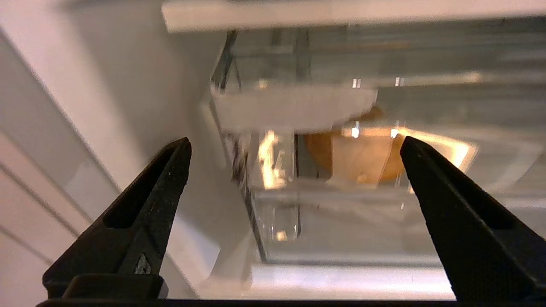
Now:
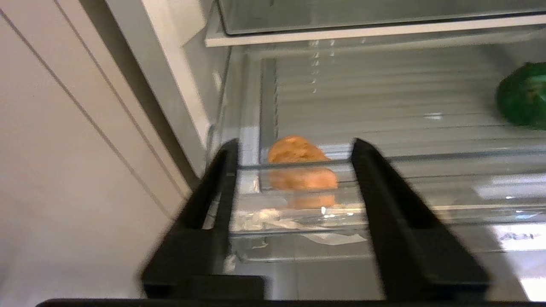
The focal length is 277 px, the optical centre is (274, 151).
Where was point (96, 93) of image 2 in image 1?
out of view
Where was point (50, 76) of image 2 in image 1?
out of view
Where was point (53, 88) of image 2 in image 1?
out of view
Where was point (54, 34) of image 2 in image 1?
out of view
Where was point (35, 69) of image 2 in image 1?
out of view
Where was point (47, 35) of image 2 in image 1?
out of view
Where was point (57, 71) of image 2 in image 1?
out of view
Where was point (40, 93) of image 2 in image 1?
out of view
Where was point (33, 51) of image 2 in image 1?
out of view
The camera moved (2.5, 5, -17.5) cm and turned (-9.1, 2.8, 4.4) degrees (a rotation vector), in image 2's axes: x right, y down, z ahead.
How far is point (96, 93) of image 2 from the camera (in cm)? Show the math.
In image 1: out of view, so can't triangulate
Depth by eye ~ 29.9 cm
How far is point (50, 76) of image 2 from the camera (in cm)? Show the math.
In image 1: out of view, so can't triangulate
Depth by eye ~ 27.9 cm
